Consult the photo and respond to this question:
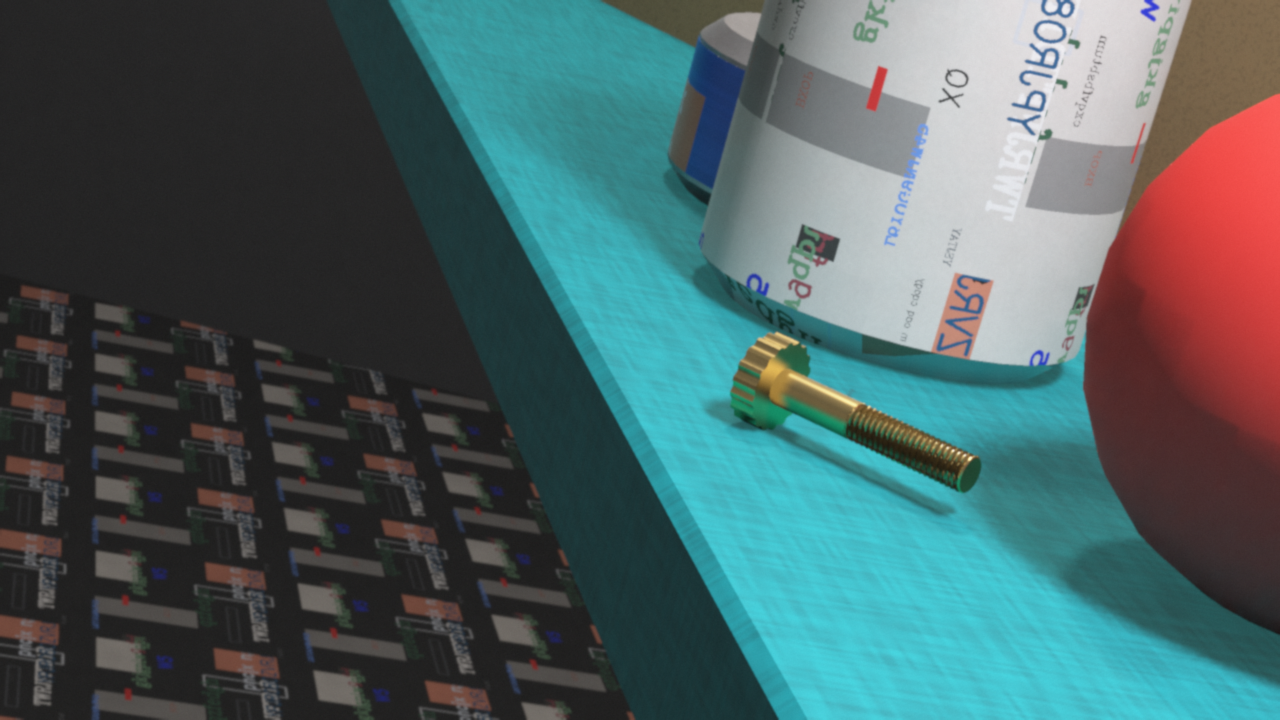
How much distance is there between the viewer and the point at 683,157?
536mm

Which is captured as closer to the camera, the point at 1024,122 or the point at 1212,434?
the point at 1212,434

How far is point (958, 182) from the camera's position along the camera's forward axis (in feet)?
1.42

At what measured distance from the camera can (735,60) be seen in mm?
522

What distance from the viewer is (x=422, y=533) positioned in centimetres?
288.5

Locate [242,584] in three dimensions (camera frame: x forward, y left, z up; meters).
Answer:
(2.620, 0.400, -0.226)

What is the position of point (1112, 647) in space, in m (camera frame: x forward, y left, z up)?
(0.341, -0.062, -0.038)

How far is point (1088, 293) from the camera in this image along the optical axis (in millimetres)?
457

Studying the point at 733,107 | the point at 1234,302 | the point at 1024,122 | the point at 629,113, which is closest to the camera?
the point at 1234,302

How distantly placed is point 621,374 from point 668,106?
23.8 centimetres

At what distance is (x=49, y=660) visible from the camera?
2343 millimetres

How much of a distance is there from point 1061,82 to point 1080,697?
142mm

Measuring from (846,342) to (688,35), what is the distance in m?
0.30

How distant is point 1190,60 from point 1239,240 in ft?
0.84

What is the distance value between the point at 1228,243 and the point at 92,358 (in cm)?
291.8

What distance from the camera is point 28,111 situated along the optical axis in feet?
10.90

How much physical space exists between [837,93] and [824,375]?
4.8 cm

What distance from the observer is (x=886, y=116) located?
1.420 feet

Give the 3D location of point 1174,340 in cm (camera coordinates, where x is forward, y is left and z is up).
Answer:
(33.9, -7.0, 0.3)

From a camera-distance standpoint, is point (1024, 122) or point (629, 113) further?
point (629, 113)

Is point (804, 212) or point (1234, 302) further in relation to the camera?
point (804, 212)

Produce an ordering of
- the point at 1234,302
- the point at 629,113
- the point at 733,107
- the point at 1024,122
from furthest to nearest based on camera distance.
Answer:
1. the point at 629,113
2. the point at 733,107
3. the point at 1024,122
4. the point at 1234,302

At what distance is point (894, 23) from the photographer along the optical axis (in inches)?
16.93
